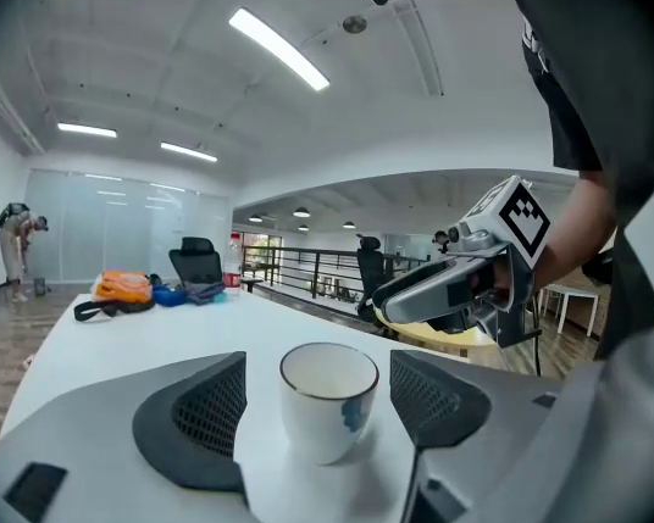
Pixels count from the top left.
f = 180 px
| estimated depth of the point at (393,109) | 232.6 cm |
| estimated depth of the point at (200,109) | 265.6 cm |
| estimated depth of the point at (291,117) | 311.8 cm |
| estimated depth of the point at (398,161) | 238.7 cm |
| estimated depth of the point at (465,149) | 185.2 cm |
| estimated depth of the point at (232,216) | 531.7 cm |
